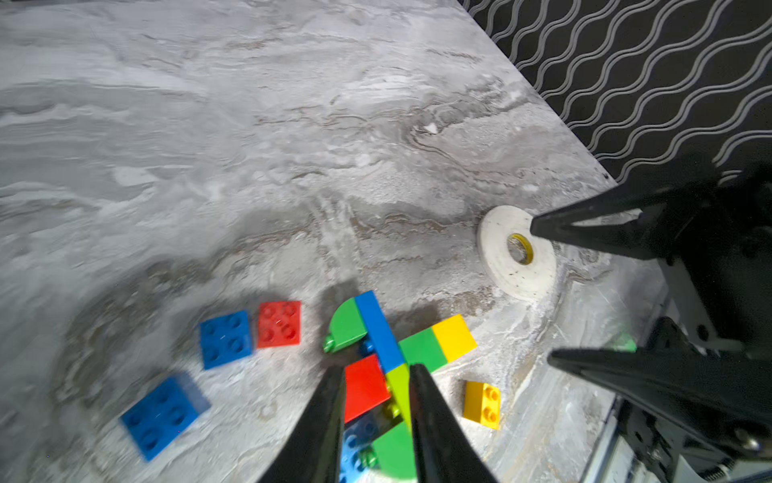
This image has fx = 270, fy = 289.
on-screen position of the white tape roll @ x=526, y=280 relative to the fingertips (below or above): above
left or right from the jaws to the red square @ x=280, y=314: left
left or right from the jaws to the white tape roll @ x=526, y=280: right
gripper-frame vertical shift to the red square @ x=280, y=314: 6.5 cm down
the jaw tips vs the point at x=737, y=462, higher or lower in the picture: higher
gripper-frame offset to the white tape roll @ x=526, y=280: 18.6 cm right, 12.1 cm down, 21.4 cm forward
